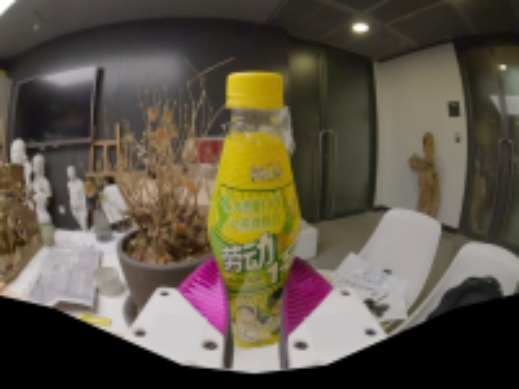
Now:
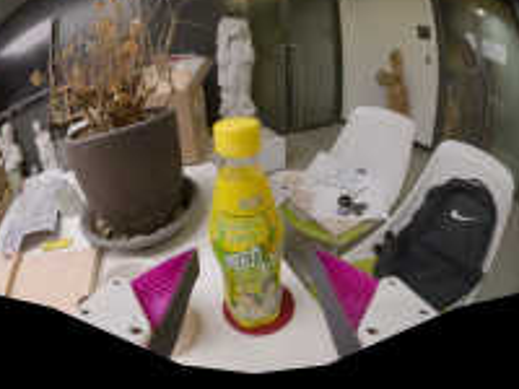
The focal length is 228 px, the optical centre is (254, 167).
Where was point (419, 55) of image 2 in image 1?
[449, 135]
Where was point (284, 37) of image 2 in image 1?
[322, 122]
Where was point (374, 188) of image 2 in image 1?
[398, 288]
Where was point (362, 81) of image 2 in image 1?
[395, 167]
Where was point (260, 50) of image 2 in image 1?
[299, 138]
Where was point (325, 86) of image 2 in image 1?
[360, 173]
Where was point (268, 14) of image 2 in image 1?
[308, 99]
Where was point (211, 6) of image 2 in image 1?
hidden
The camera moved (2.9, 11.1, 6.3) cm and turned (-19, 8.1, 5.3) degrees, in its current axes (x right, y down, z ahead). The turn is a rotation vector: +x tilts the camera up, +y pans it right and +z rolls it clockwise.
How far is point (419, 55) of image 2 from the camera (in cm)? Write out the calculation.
In image 1: (449, 135)
Lens distortion: too large to triangulate
Estimated depth ≈ 216.2 cm
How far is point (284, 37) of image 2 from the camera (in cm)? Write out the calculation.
In image 1: (322, 122)
Lens distortion: too large to triangulate
Estimated depth ≈ 272.3 cm
